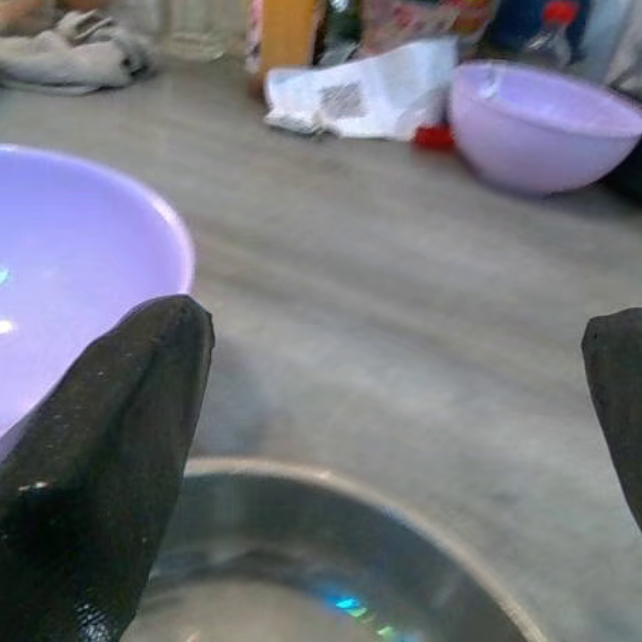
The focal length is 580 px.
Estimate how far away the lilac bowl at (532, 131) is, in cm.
38.3
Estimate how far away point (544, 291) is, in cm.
30.8
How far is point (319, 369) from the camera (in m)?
0.228
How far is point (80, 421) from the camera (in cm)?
6.2
